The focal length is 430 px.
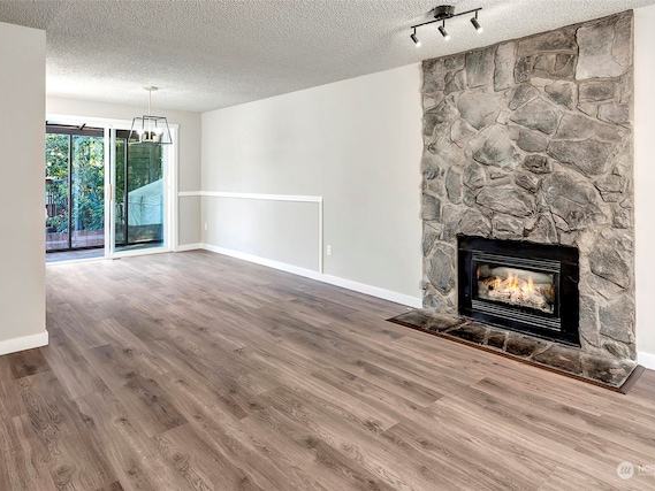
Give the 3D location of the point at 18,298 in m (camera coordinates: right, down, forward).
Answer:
(-2.28, 0.39, 3.24)

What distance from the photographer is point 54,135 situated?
7789 mm

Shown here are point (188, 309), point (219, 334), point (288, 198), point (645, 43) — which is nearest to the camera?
point (645, 43)

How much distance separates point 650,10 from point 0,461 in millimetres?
4411

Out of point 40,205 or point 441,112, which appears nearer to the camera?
point 40,205

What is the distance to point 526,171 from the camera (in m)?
3.43

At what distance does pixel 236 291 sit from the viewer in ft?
16.2

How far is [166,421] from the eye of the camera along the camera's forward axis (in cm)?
225

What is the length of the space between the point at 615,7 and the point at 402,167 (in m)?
2.07

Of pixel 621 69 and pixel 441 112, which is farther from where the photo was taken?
pixel 441 112

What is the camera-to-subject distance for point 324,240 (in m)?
5.38

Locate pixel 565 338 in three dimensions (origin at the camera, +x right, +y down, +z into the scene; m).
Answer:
(1.82, 0.71, 3.27)

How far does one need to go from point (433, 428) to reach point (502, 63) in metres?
2.91

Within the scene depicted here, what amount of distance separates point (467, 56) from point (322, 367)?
2.90m

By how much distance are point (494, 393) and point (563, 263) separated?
1307 mm

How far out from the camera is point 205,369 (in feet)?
9.49

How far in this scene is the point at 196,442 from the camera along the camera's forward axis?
2070mm

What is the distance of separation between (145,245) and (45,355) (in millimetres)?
4558

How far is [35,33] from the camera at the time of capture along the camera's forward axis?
3.23m

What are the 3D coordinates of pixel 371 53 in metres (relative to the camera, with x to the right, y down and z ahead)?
(0.39, -1.72, 3.86)

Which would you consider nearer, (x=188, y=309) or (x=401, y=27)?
(x=401, y=27)

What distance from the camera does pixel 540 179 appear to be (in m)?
3.36

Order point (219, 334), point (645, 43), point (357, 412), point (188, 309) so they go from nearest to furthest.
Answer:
1. point (357, 412)
2. point (645, 43)
3. point (219, 334)
4. point (188, 309)
